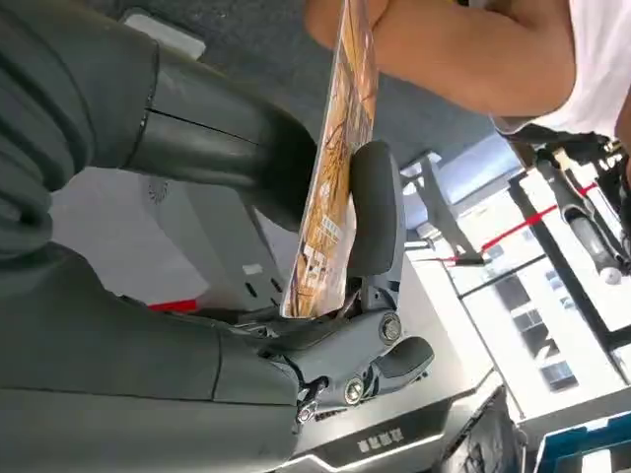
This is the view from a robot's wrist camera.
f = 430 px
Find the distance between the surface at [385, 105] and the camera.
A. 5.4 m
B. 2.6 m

B

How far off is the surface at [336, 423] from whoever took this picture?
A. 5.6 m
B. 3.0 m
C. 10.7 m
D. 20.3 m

A

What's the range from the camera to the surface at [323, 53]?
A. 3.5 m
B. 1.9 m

B

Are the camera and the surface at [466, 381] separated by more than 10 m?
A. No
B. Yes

A

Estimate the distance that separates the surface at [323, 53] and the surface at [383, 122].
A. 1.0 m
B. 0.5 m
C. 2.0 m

A

